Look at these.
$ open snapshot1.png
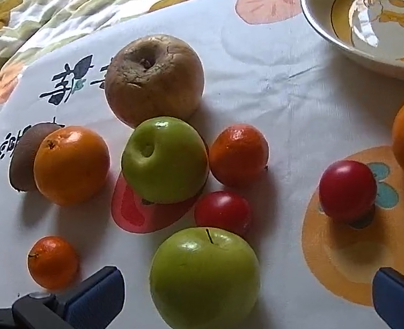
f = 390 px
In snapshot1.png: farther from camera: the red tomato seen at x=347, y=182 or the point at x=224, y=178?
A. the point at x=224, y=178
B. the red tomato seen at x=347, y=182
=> A
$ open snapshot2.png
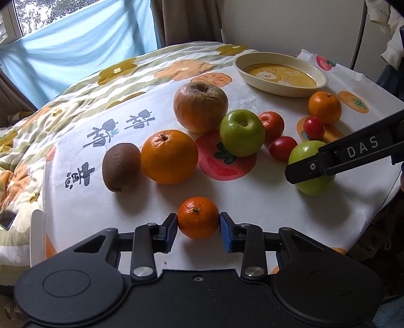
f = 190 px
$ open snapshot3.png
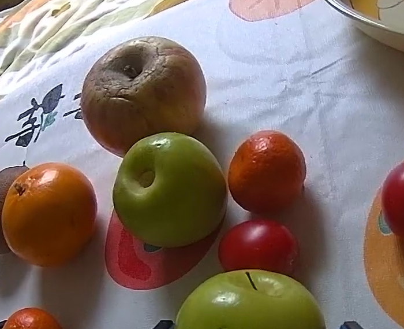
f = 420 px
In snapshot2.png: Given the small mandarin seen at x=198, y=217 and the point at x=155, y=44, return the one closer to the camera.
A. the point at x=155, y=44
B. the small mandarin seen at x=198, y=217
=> B
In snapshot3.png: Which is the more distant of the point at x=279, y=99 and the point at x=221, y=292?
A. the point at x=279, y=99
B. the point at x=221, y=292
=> A
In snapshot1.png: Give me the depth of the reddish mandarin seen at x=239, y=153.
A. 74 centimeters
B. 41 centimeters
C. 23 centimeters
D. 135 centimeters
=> C
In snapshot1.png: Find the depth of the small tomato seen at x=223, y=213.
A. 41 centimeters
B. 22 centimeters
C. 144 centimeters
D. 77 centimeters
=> B
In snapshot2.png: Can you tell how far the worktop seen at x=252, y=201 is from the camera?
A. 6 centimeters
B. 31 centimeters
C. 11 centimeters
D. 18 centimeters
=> D
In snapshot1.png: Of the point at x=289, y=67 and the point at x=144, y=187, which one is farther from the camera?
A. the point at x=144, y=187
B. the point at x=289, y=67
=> B
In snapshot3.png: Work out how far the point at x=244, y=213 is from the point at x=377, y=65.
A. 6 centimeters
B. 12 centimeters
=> B
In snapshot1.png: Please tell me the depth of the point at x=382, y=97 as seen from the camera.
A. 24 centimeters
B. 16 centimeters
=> A
